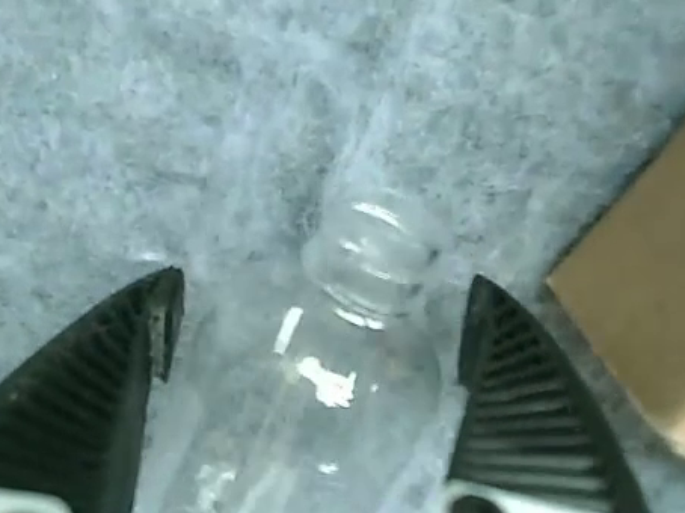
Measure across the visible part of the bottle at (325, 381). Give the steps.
Physical size ≈ 4.2 cm
Opposite edges: (245, 347), (426, 424)
Size in pixels = √((426 - 245)² + (424 - 347)²) = 197 px
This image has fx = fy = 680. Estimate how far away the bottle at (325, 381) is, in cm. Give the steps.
Distance = focal length × physical size / size in pixels = 680 × 4.2 / 197 = 14.5 cm
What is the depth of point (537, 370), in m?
0.097
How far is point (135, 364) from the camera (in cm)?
10.0
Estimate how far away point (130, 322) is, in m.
0.106
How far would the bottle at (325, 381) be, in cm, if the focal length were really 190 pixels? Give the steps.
Distance = focal length × physical size / size in pixels = 190 × 4.2 / 197 = 4.1 cm
